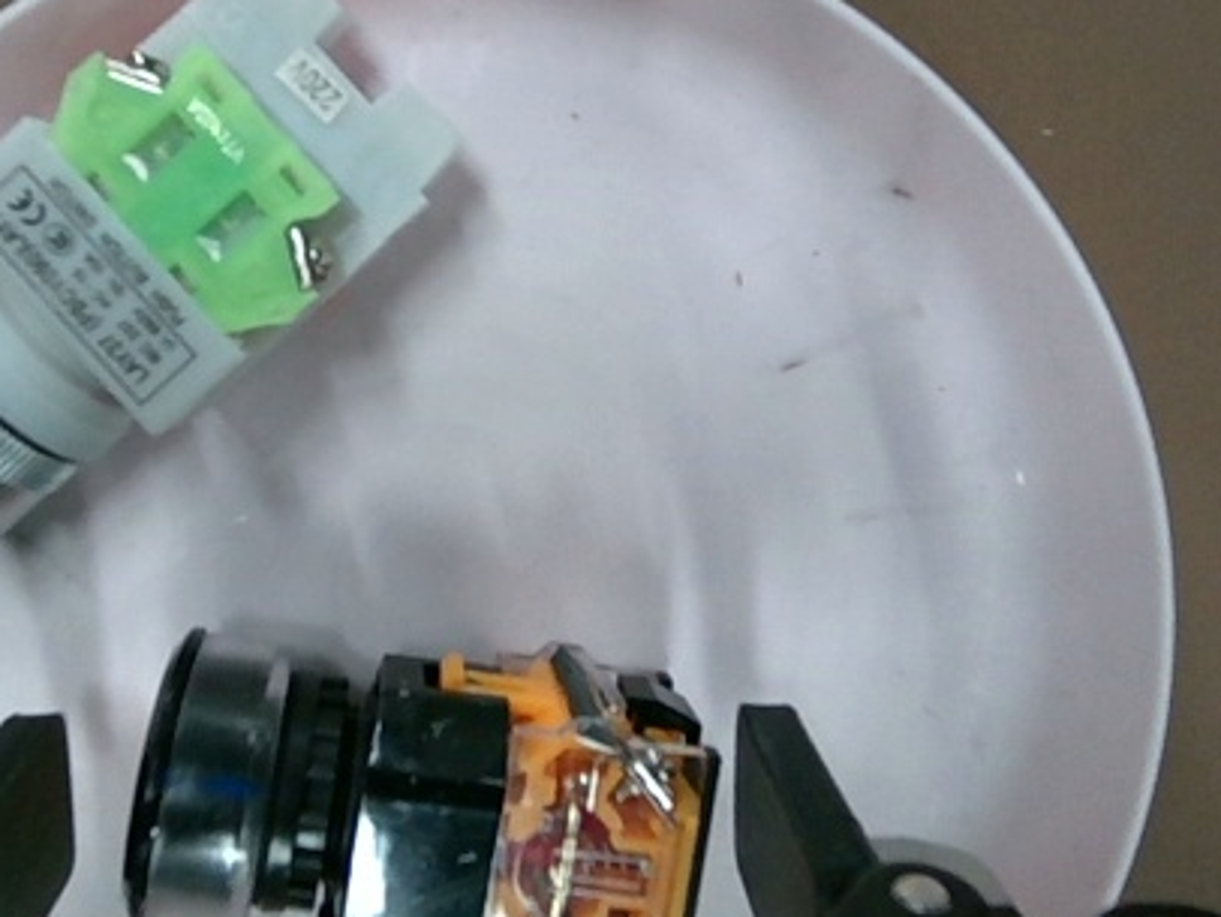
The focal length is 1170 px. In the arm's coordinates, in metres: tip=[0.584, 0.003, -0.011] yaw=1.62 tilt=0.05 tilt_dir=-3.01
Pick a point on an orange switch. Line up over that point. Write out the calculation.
Orange switch: pixel (440, 813)
Going straight down, the gripper lands at: (408, 739)
Gap right in the picture ≈ 0.006 m
Gap up in the picture ≈ 0.004 m
Picture right, in the arm's axes = (cos(yaw), sin(yaw)) = (cos(1.62), sin(1.62)) = (-0.049, 0.999)
Picture up, in the arm's axes = (-sin(yaw), cos(yaw)) = (-0.999, -0.049)
Move = gap right * picture right + gap up * picture up = 0.006 * (-0.049, 0.999) + 0.004 * (-0.999, -0.049) = (-0.004, 0.006) m
Goal = tip + move = (0.584, 0.003) + (-0.004, 0.006) = (0.580, 0.009) m
Length of the move = sqrt((-0.004)^2 + 0.006^2) = 0.007 m
Lined up already (within 0.02 m)? 0.007 < 0.02, so yes
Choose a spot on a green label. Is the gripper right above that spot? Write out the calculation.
Green label: pixel (160, 239)
Going straight down, the gripper lands at: (408, 739)
Gap right in the picture ≈ -0.025 m
Gap up in the picture ≈ 0.070 m
Picture right, in the arm's axes = (cos(yaw), sin(yaw)) = (cos(1.62), sin(1.62)) = (-0.049, 0.999)
Picture up, in the arm's axes = (-sin(yaw), cos(yaw)) = (-0.999, -0.049)
Move = gap right * picture right + gap up * picture up = -0.025 * (-0.049, 0.999) + 0.070 * (-0.999, -0.049) = (-0.069, -0.028) m
Goal = tip + move = (0.584, 0.003) + (-0.069, -0.028) = (0.515, -0.025) m
Length of the move = sqrt((-0.069)^2 + (-0.028)^2) = 0.074 m
Lined up (within 0.02 m)? 0.074 >= 0.02, so no
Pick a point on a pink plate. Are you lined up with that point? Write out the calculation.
Pink plate: pixel (801, 320)
Going straight down, the gripper lands at: (408, 739)
Gap right in the picture ≈ 0.055 m
Gap up in the picture ≈ 0.058 m
Picture right, in the arm's axes = (cos(yaw), sin(yaw)) = (cos(1.62), sin(1.62)) = (-0.049, 0.999)
Picture up, in the arm's axes = (-sin(yaw), cos(yaw)) = (-0.999, -0.049)
Move = gap right * picture right + gap up * picture up = 0.055 * (-0.049, 0.999) + 0.058 * (-0.999, -0.049) = (-0.061, 0.052) m
Goal = tip + move = (0.584, 0.003) + (-0.061, 0.052) = (0.523, 0.055) m
Length of the move = sqrt((-0.061)^2 + 0.052^2) = 0.080 m
Lined up (within 0.02 m)? 0.080 >= 0.02, so no
